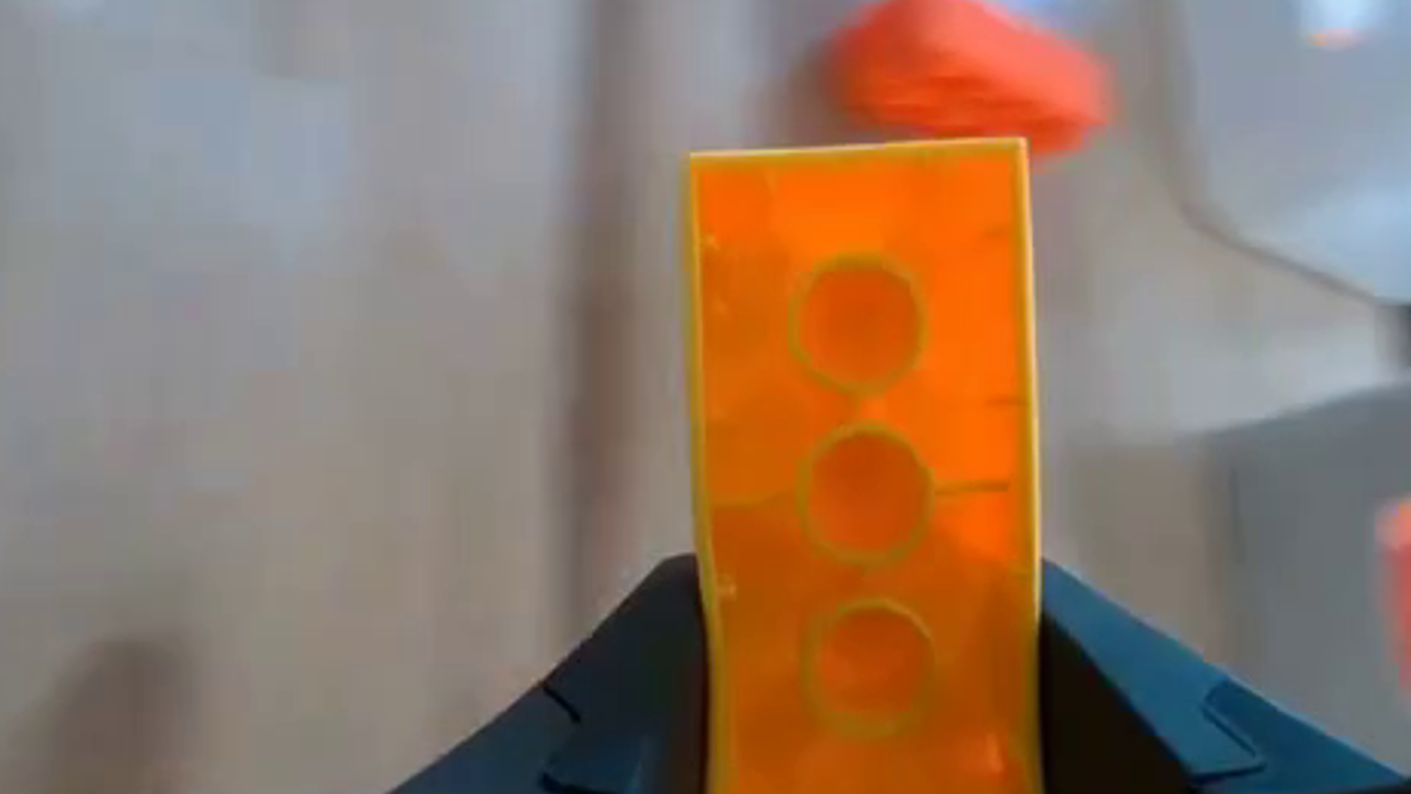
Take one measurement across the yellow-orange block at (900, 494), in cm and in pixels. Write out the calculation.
Physical span: about 3.0 cm
Edges: (697, 502), (1033, 490)
Span in pixels = sqrt((1033 - 697)^2 + (502 - 490)^2) = 336 px
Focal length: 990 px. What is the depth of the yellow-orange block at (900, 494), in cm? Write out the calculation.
Distance = focal length * physical span / span in pixels = 990 * 3.0 / 336 = 8.8 cm
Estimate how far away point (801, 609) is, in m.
0.088
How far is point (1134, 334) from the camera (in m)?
0.301
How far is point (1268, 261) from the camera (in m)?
0.361
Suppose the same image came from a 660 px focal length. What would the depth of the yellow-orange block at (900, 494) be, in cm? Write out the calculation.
Distance = focal length * physical span / span in pixels = 660 * 3.0 / 336 = 5.9 cm
